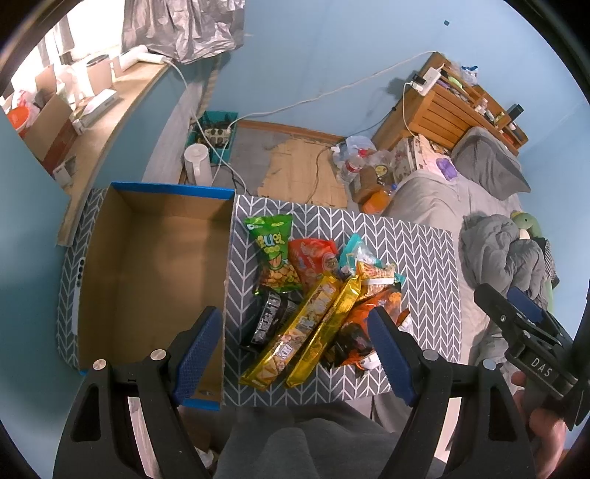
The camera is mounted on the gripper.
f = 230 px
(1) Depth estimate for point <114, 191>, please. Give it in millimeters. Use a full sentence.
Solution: Point <114, 191> appears at a camera distance of 279 mm.
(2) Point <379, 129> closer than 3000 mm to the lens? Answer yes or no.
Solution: yes
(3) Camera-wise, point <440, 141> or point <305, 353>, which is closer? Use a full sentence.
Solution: Between point <440, 141> and point <305, 353>, the one that comes first in depth is point <305, 353>.
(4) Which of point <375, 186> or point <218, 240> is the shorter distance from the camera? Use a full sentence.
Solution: The nearer to the camera, of point <375, 186> and point <218, 240>, is point <218, 240>.
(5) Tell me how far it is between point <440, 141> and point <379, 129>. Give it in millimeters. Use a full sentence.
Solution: In the real scene, point <440, 141> and point <379, 129> are separated by 414 mm, point to point.
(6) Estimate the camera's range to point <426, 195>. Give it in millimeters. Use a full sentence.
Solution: From the lens, point <426, 195> is about 937 mm away.
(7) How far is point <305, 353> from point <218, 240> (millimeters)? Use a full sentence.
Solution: The estimated distance from point <218, 240> to point <305, 353> is 240 mm.
